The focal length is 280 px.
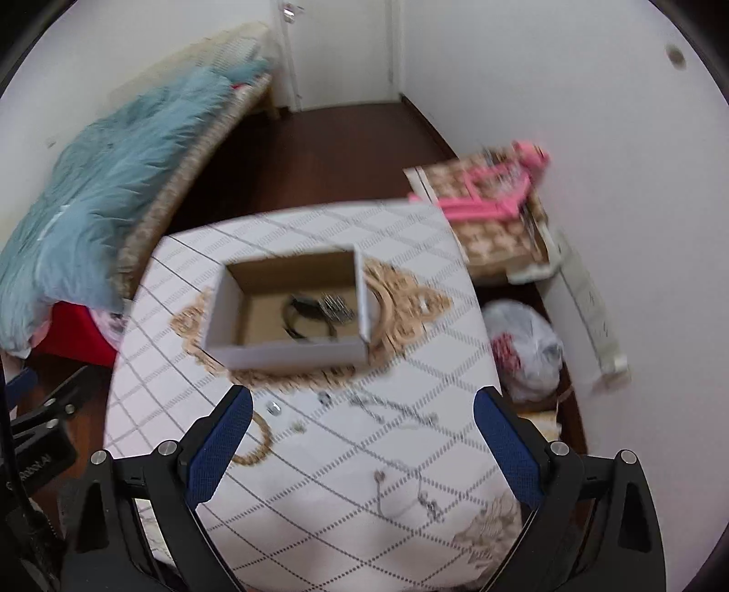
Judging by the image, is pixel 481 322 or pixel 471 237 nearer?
pixel 481 322

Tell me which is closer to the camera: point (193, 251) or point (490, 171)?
point (193, 251)

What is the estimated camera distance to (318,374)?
0.320 metres

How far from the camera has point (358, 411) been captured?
11.63 inches

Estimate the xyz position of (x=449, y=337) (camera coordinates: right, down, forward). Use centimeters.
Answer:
(10.6, 3.5, 33.6)

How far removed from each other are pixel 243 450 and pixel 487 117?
1.243 metres

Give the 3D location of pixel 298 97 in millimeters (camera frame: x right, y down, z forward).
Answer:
(-542, -1778, 1821)

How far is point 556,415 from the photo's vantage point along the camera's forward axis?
0.585 m

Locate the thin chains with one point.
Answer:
(367, 402)

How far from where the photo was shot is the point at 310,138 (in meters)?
1.572

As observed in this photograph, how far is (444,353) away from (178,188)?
33.55 inches

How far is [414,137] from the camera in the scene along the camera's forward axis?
4.988 ft

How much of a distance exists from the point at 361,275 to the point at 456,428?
19.9cm

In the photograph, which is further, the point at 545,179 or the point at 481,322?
the point at 545,179

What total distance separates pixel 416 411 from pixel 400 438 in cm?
3.4

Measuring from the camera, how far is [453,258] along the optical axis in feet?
1.314

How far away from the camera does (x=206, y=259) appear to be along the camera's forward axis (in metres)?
0.431

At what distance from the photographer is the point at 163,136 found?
584 mm
